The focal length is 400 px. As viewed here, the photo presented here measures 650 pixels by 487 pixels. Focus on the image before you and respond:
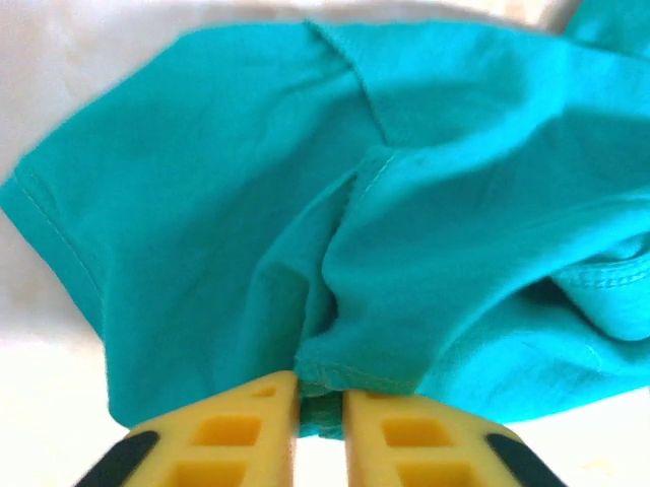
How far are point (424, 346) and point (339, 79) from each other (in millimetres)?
90

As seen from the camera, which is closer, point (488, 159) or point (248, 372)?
point (248, 372)

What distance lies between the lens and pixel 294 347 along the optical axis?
10.7 cm

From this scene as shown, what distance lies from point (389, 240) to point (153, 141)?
0.08 metres

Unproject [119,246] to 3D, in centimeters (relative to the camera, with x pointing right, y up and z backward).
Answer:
(-5.7, 0.0, -11.5)

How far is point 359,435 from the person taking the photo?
0.07m

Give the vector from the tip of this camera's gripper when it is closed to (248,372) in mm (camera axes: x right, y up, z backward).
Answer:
(-20, 0, -14)

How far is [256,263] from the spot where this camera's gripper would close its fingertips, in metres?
0.04

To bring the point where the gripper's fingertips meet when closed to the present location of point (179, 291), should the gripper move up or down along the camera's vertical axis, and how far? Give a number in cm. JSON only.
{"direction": "up", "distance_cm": 2.1}

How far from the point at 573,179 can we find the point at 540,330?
0.178 ft

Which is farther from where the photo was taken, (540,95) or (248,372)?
(540,95)

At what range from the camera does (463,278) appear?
0.09 meters

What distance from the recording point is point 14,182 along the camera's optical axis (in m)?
0.12

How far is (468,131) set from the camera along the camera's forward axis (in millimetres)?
129

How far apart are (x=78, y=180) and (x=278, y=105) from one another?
2.52 inches

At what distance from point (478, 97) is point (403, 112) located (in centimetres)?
2.8

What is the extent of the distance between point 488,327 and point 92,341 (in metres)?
0.12

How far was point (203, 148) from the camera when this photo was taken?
12.2 centimetres

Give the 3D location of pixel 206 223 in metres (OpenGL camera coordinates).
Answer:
(-0.034, 0.007, -0.121)

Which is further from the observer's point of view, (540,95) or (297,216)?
(540,95)

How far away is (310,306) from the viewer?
0.350 ft

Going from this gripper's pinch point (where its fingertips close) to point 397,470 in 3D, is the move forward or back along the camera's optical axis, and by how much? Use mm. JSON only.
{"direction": "back", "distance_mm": 38}

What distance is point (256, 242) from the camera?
122 millimetres

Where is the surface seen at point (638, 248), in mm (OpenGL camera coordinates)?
(95, 0, -118)

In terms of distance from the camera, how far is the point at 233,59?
4.91 inches
